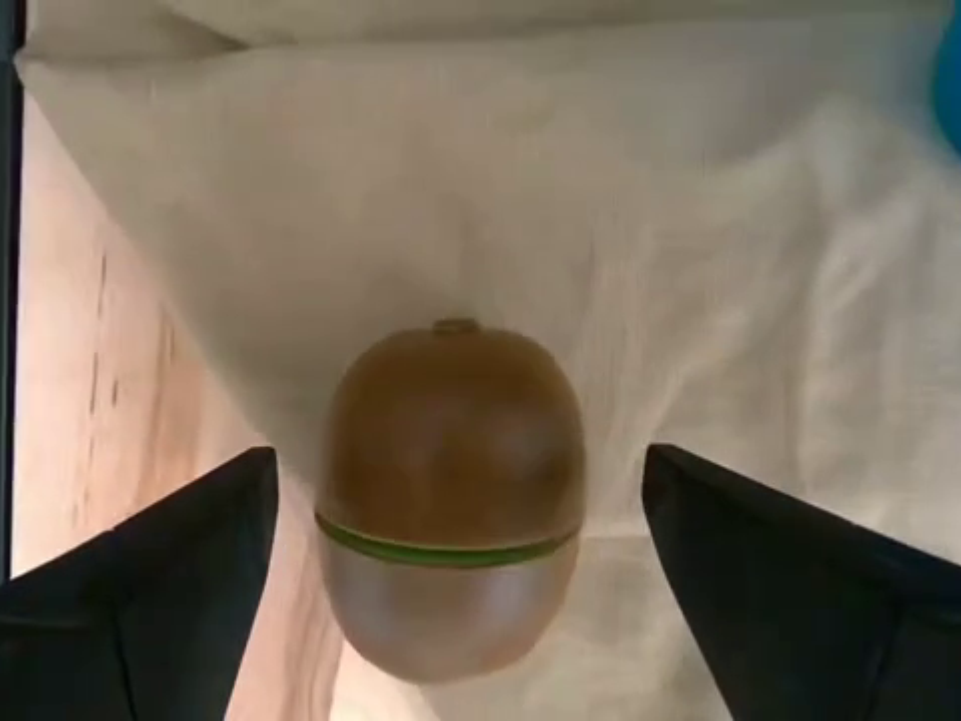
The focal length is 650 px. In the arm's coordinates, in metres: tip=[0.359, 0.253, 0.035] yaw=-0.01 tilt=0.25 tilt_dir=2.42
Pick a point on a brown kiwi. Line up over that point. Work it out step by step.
Brown kiwi: at (449, 509)
Going straight down, the gripper lands at: (471, 474)
Offset right in the picture ≈ -0.003 m
Offset up in the picture ≈ -0.004 m
Picture right, in the arm's axes = (cos(yaw), sin(yaw)) = (cos(-0.01), sin(-0.01)) = (1.000, -0.010)
Picture up, in the arm's axes = (-sin(yaw), cos(yaw)) = (0.010, 1.000)
Move = offset right × picture right + offset up × picture up = -0.003 × (1.000, -0.010) + (-0.004) × (0.010, 1.000) = (-0.003, -0.004) m
New position = tip + move = (0.359, 0.253) + (-0.003, -0.004) = (0.356, 0.249) m
Distance to move = √((-0.003)² + (-0.004)²) = 0.005 m
Lined up before the move (within 0.02 m)? 0.005 < 0.02, so yes
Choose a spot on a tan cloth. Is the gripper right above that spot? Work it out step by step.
Tan cloth: at (677, 193)
Going straight down, the gripper lands at: (471, 474)
Offset right in the picture ≈ 0.035 m
Offset up in the picture ≈ 0.047 m
Picture right, in the arm's axes = (cos(yaw), sin(yaw)) = (cos(-0.01), sin(-0.01)) = (1.000, -0.010)
Picture up, in the arm's axes = (-sin(yaw), cos(yaw)) = (0.010, 1.000)
Move = offset right × picture right + offset up × picture up = 0.035 × (1.000, -0.010) + 0.047 × (0.010, 1.000) = (0.035, 0.047) m
New position = tip + move = (0.359, 0.253) + (0.035, 0.047) = (0.394, 0.300) m
Distance to move = √(0.035² + 0.047²) = 0.059 m
Lined up (within 0.02 m)? 0.059 ≥ 0.02, so no
